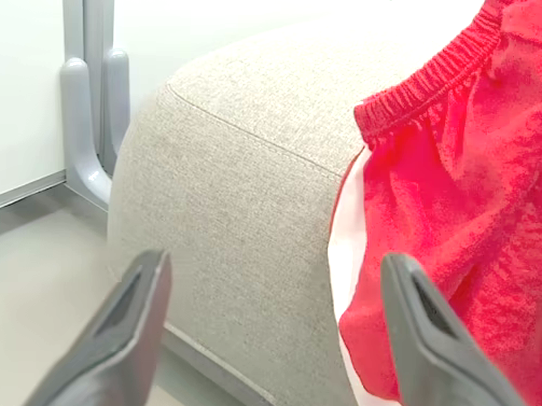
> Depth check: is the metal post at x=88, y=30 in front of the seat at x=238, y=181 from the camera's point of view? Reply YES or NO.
NO
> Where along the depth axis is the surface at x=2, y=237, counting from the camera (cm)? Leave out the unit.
66.3
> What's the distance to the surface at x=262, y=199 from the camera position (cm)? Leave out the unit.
38.0
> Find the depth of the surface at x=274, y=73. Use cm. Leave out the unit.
43.5
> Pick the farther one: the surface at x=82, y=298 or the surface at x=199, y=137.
surface at x=82, y=298
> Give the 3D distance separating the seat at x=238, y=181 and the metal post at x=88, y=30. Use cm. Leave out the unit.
36.7
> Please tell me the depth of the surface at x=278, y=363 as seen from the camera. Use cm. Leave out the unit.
41.0
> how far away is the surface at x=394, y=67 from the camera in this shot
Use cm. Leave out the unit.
46.3
